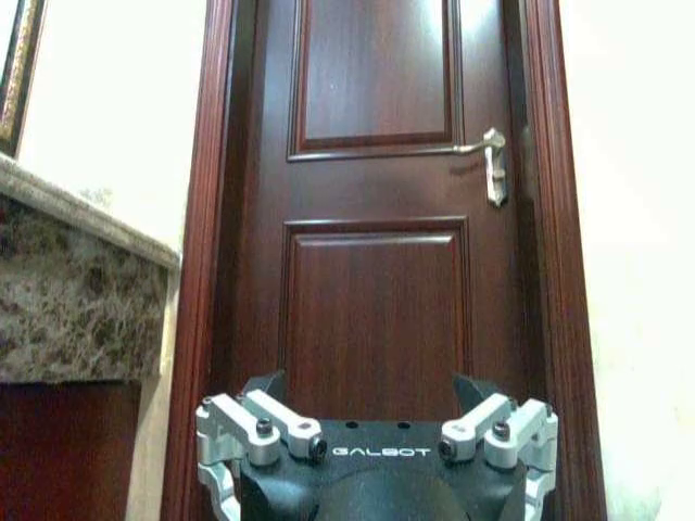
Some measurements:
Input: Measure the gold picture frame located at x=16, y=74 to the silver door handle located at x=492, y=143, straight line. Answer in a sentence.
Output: I'd say 1105 mm.
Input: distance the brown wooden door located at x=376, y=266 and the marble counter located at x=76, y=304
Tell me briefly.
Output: approx 590 mm
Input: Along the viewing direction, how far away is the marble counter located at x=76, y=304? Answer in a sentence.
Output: That's 572 mm.
